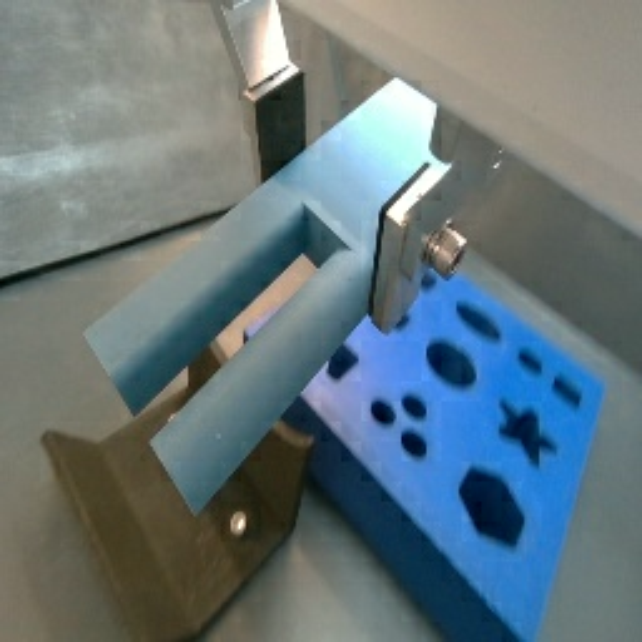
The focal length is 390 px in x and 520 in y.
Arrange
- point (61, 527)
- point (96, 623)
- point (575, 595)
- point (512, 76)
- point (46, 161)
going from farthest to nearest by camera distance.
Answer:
1. point (46, 161)
2. point (575, 595)
3. point (61, 527)
4. point (96, 623)
5. point (512, 76)

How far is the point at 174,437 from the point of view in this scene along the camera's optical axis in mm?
107

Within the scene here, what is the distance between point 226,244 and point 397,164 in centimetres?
7.0

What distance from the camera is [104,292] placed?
0.36m

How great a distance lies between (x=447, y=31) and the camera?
0.230 feet

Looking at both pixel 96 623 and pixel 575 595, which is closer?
pixel 96 623

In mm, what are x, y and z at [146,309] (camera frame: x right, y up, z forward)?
(-52, 3, 122)

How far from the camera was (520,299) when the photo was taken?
1.662 feet

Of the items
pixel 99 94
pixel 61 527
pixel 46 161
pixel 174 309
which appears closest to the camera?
pixel 174 309

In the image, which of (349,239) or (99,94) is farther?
(99,94)

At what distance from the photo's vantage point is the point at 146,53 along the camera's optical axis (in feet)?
1.46

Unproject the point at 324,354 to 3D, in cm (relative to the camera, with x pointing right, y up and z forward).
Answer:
(0.4, -0.8, 12.6)

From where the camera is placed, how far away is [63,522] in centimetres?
23.8

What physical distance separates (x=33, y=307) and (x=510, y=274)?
54.3cm

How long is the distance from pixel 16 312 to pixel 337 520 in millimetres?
296

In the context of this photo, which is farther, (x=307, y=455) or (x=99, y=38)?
(x=99, y=38)

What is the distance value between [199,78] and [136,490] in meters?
0.39

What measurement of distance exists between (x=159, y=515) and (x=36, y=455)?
93mm

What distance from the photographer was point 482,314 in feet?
1.24

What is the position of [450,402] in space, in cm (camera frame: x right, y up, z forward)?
(10.3, -4.6, 29.3)

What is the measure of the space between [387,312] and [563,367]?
0.988 feet

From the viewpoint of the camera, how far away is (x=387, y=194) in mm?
144

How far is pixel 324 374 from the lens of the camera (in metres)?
0.28
